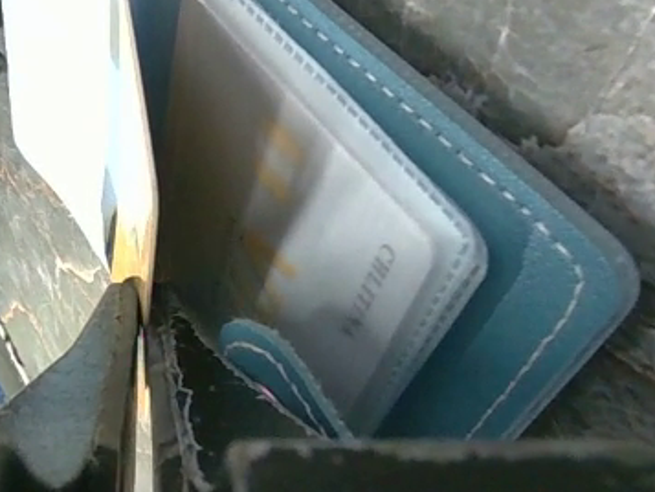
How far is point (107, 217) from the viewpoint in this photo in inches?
6.29

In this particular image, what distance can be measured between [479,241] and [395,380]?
0.072 feet

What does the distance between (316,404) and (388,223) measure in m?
0.028

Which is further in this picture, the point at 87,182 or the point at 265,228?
the point at 87,182

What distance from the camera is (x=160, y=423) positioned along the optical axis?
0.272ft

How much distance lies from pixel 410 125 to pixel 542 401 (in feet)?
0.106

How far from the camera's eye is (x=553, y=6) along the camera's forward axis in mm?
82

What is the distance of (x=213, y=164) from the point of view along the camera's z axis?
0.402 feet

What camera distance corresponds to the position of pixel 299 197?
0.107 metres

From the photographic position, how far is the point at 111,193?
152 millimetres

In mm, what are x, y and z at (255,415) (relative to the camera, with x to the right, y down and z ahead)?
(-8, 18, 86)

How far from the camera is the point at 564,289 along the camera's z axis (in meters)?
0.085

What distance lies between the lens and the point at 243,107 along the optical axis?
0.366ft

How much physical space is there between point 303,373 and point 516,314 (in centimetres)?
3.4

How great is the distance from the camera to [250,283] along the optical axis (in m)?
0.122

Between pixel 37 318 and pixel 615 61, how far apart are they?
0.828ft

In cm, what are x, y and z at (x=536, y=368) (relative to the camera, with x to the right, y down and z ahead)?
(2.1, 1.2, 8.9)

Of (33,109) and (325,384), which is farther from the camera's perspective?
(33,109)

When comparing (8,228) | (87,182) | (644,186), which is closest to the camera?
(644,186)

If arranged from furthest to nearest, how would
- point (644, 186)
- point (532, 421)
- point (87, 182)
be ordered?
point (87, 182)
point (532, 421)
point (644, 186)

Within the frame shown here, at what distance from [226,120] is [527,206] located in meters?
0.048

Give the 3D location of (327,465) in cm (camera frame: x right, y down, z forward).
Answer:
(0.0, 0.9, 3.4)

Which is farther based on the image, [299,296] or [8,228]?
[8,228]
